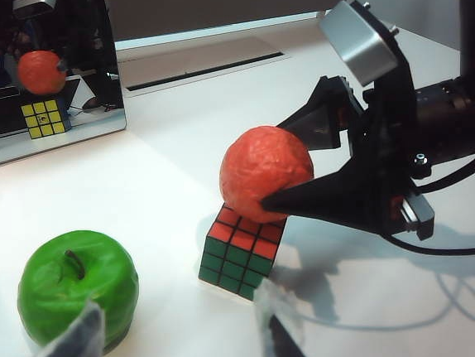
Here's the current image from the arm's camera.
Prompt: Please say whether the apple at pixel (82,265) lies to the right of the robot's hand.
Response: no

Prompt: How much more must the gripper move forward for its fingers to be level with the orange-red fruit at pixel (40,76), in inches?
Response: 13.4 inches

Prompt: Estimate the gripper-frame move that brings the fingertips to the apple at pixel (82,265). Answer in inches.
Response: 3.2 inches left, 3.7 inches down, 4.9 inches forward

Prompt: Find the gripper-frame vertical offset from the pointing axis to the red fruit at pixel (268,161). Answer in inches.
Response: 1.5 inches down

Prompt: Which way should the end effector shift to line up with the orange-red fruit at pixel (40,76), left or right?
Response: left

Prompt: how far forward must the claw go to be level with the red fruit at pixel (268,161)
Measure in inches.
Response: 6.7 inches

